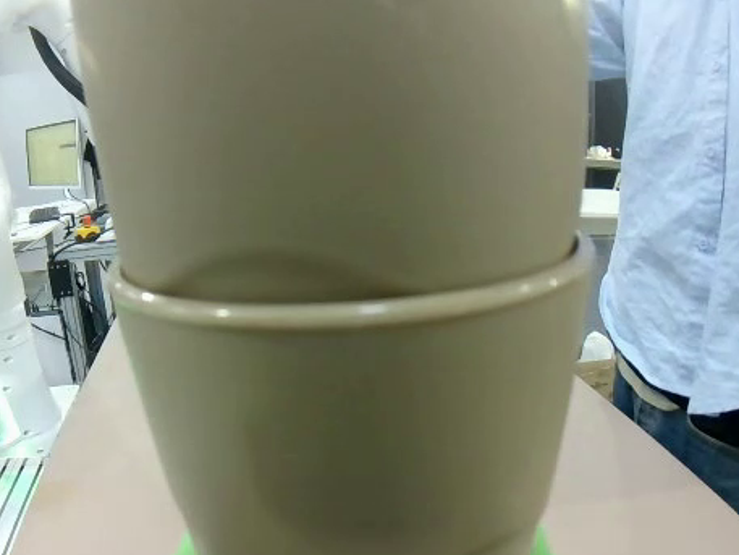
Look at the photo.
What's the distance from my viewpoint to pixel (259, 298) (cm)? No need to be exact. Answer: Approximately 6 cm.
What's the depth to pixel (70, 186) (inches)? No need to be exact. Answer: Approximately 110 in.
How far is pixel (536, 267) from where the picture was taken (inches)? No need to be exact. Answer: Approximately 3 in.
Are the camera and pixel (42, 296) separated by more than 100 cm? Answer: Yep.
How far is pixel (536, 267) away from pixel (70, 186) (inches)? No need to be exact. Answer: Approximately 127 in.
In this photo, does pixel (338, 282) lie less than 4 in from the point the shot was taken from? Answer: Yep.
